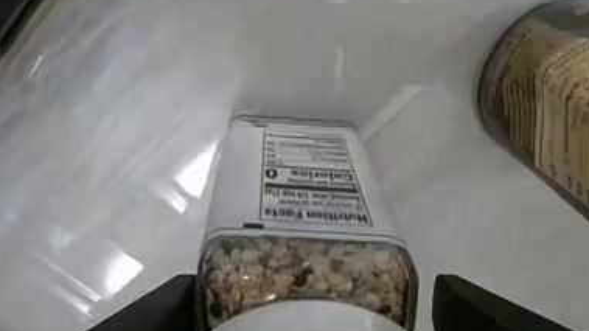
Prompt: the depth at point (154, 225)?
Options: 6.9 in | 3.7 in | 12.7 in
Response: 6.9 in

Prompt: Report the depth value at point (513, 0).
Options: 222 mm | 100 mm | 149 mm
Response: 149 mm

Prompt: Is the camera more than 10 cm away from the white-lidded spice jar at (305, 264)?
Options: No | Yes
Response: No

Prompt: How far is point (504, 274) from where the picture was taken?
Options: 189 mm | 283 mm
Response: 189 mm

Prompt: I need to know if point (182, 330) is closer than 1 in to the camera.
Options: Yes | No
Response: No

